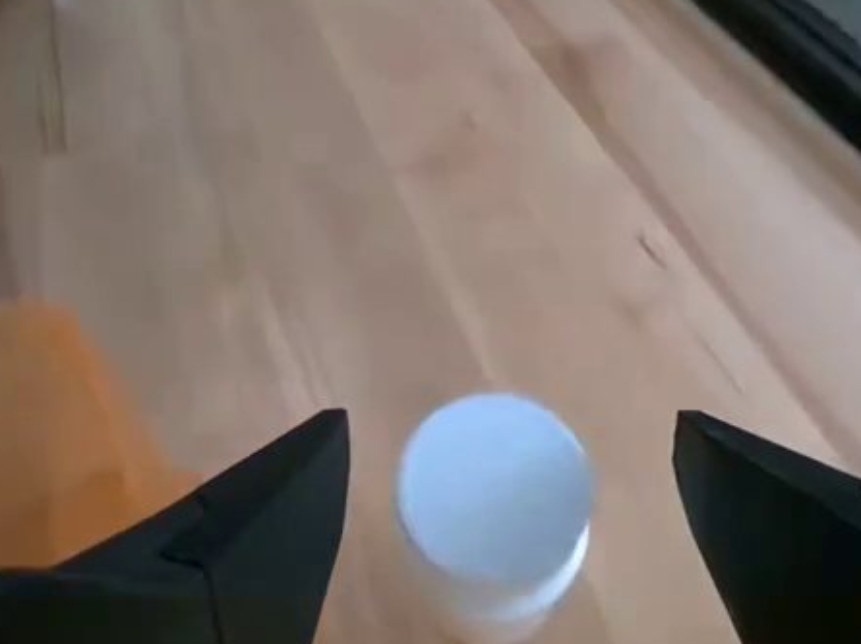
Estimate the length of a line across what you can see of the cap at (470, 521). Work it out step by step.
True span ~ 3.2 cm
Endpoints: (399, 521), (591, 521)
Span in the image = 591 - 399 = 192 px
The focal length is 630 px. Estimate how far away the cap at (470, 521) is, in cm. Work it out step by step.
Depth = focal length * true span / span in the image = 630 * 3.2 / 192 = 10.5 cm
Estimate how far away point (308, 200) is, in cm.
24.7
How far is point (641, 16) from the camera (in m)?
0.31
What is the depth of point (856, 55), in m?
0.27
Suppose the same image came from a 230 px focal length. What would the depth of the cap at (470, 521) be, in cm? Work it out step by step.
Depth = focal length * true span / span in the image = 230 * 3.2 / 192 = 3.8 cm
